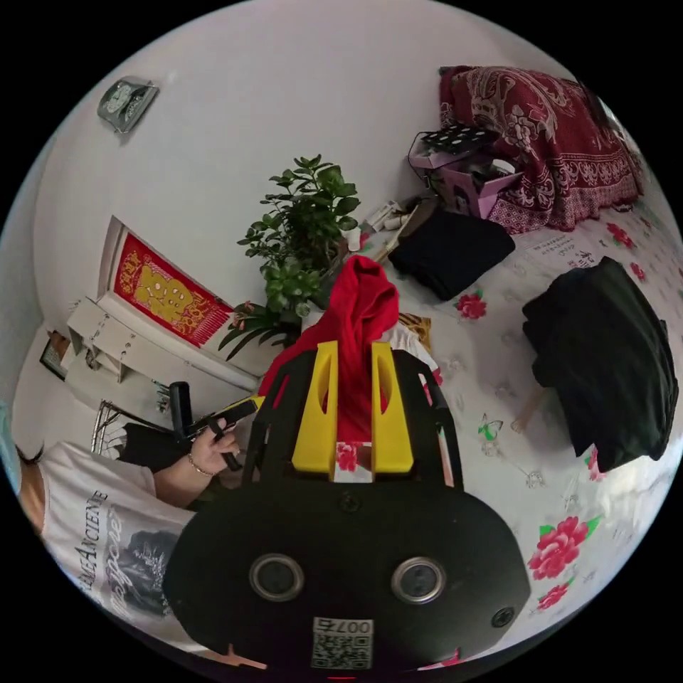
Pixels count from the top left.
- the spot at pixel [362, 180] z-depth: 0.739m
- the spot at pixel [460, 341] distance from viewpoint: 0.444m
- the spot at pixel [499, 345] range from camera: 0.383m
